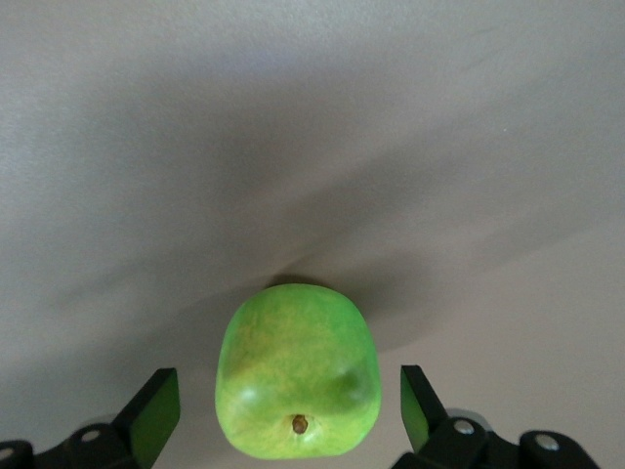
### How would the gripper need to translate, in its own coordinates, for its tips to touch the green apple at (x=298, y=388) in cm?
0.4 cm right, 0.0 cm down and 1.2 cm back, gripper frame.

